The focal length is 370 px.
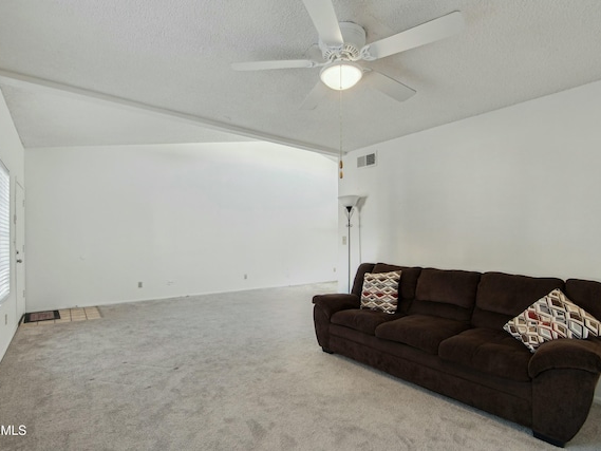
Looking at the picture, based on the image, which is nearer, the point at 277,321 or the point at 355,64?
the point at 355,64

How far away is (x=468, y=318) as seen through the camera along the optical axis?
10.8 ft

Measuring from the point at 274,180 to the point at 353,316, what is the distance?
17.1 ft

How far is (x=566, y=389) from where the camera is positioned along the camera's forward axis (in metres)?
2.19

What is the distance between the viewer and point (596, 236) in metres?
2.93

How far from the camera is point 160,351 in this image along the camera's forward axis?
3.84 m

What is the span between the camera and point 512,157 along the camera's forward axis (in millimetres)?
3456

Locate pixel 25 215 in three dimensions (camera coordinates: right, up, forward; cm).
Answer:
(-428, 15, 564)

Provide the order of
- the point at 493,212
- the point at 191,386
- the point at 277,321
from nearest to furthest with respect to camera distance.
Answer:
1. the point at 191,386
2. the point at 493,212
3. the point at 277,321

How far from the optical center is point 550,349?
2278 mm

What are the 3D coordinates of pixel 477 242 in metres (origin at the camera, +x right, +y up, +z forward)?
(1.75, -0.17, 3.73)

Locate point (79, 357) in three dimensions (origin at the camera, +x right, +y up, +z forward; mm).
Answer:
(-2204, -1317, 3631)

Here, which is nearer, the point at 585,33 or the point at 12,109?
the point at 585,33

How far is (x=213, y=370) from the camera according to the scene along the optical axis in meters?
3.33

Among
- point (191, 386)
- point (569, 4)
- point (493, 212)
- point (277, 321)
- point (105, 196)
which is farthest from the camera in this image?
point (105, 196)

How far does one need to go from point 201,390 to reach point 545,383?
7.75 feet

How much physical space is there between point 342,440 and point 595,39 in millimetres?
2871

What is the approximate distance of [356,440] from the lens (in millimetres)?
2227

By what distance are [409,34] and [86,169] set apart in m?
5.95

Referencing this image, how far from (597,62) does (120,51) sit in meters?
3.23

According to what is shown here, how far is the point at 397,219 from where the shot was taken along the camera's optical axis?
4.53 metres

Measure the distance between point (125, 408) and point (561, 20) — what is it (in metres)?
3.67

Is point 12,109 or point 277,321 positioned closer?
point 12,109
